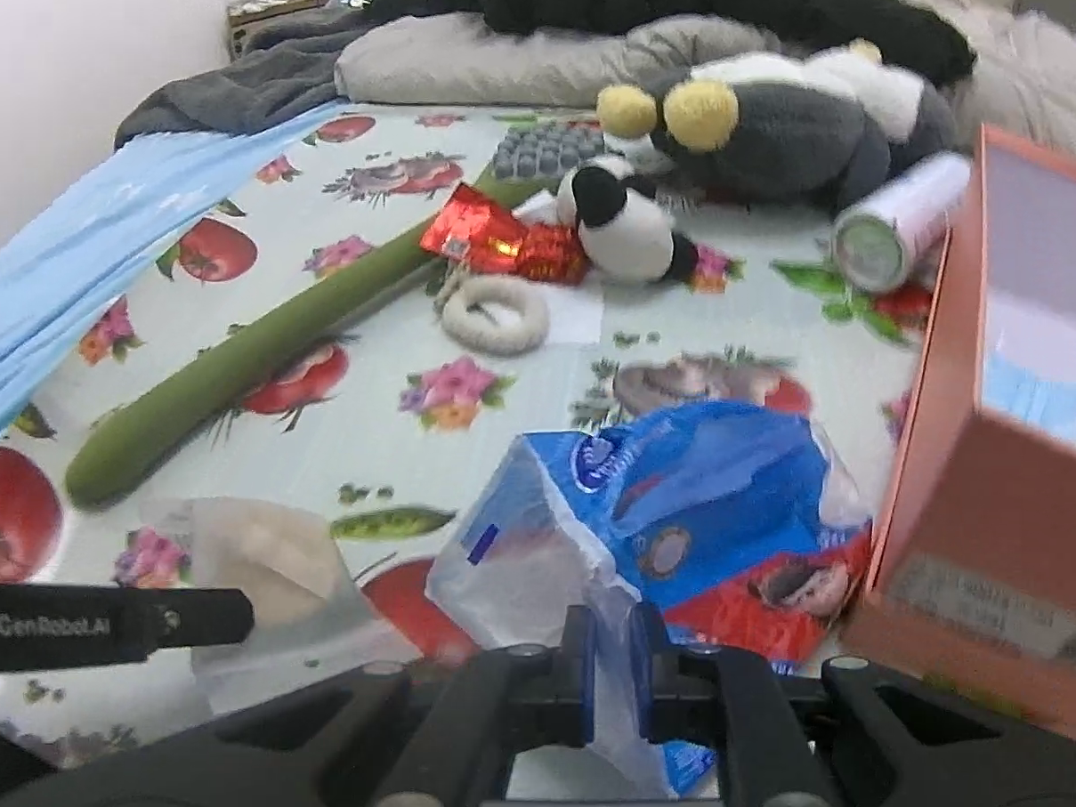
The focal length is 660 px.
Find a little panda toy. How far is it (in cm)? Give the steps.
Pixel: (630, 238)
Opposite edges: (588, 257), (658, 204)
Size in pixels = sqrt((658 - 588)^2 + (257 - 204)^2) = 88 px
True size: about 5.1 cm
Depth = focal length * true size / size in pixels = 660 * 5.1 / 88 = 38.2 cm
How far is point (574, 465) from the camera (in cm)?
17.9
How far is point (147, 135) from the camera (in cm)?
69.9
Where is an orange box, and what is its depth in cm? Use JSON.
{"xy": [1031, 564], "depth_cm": 16.7}
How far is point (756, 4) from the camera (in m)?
0.546
